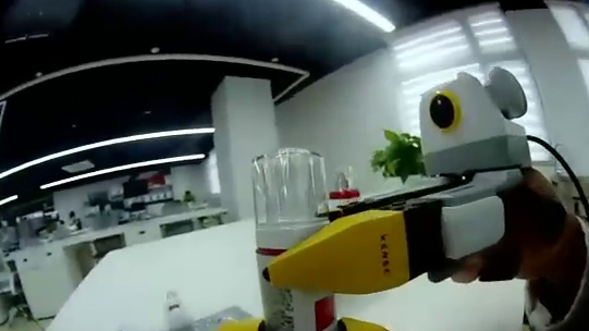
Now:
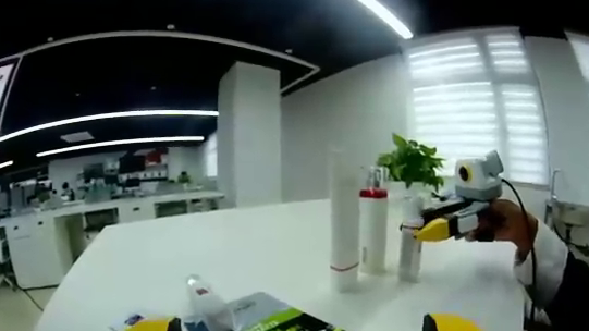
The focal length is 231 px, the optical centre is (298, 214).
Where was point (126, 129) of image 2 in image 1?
[126, 154]
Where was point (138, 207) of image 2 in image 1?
[144, 230]
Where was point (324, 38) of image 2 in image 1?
[308, 42]
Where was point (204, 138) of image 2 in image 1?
[204, 156]
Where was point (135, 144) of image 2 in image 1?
[137, 168]
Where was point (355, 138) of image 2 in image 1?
[352, 139]
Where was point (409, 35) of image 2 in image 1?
[392, 27]
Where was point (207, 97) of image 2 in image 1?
[201, 115]
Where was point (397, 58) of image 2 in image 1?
[383, 52]
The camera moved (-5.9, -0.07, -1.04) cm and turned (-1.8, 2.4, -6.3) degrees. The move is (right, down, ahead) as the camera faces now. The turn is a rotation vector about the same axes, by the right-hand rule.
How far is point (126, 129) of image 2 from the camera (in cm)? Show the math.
Same point in image 1: (126, 154)
Lens distortion: too large to triangulate
Estimated depth ≈ 405.7 cm
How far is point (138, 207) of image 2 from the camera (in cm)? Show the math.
Same point in image 1: (144, 230)
Lens distortion: too large to triangulate
Estimated depth ≈ 189.2 cm
